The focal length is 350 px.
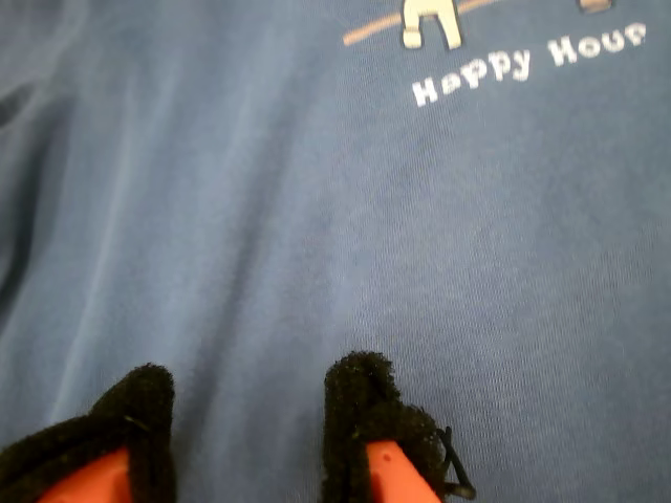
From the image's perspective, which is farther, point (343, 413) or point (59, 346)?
point (59, 346)

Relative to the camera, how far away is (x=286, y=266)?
0.118m

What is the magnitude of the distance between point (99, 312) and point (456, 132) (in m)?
0.138

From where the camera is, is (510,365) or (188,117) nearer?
(510,365)

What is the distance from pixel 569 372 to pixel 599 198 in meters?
0.051

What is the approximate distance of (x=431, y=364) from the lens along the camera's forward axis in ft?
0.335

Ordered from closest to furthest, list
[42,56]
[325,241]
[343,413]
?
[343,413], [325,241], [42,56]

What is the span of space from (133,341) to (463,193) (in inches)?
4.69

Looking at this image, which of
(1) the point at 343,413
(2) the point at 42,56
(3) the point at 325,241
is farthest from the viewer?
(2) the point at 42,56

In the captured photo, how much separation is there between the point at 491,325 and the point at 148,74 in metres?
0.163

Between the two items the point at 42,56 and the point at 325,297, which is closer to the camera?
the point at 325,297

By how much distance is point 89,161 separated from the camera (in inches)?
5.77

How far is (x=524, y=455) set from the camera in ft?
0.303

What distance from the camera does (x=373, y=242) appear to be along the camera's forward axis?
0.115m

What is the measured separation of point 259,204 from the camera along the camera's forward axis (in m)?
0.126

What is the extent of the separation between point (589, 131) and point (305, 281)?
0.327 ft

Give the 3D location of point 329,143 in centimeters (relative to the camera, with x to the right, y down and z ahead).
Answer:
(0.9, -3.8, 12.7)

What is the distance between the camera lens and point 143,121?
14.7cm

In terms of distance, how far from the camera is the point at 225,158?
134 mm

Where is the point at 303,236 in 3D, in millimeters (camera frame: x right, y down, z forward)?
(-1, -5, 120)

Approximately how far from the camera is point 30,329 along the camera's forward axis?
0.428ft

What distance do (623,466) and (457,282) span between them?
6.0cm

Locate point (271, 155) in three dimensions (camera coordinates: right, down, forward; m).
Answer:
(-0.013, -0.035, 0.131)
